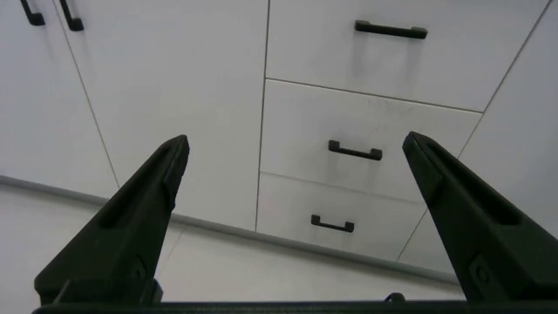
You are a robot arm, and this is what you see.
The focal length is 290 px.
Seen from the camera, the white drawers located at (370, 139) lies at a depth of 544 mm.
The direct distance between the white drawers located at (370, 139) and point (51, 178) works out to 883 mm.
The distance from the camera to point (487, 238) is 81 mm.
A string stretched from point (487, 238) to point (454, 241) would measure 17 mm.
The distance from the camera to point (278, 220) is 727 mm.
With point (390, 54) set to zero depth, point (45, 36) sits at 105 mm.
